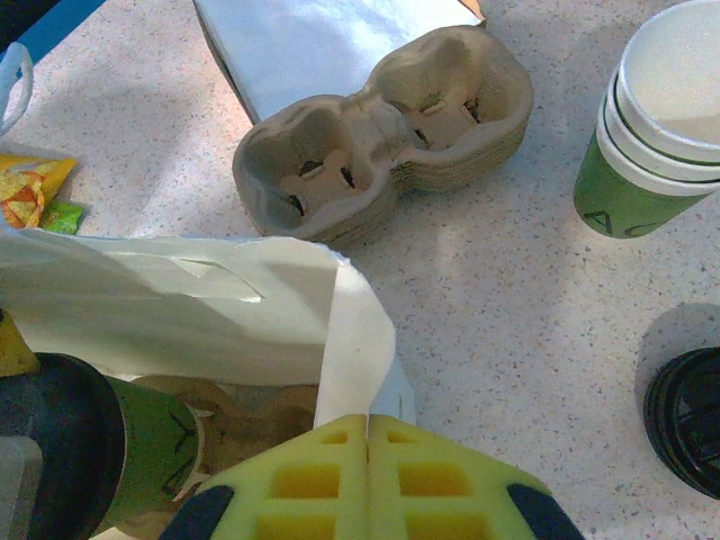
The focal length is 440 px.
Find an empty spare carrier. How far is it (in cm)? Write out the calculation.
Pixel: (383, 125)
Edges: (247, 213), (524, 68)
Size in the image = √((524 − 247)² + (213 − 68)²) = 313 px
Physical size ≈ 21.5 cm
Depth = focal length × physical size ÷ size in the image = 440 × 21.5 ÷ 313 = 30.2 cm
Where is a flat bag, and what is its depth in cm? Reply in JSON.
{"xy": [327, 46], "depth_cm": 39.4}
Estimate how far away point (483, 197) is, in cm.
36.2
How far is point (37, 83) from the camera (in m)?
0.502
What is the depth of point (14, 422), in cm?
16.3
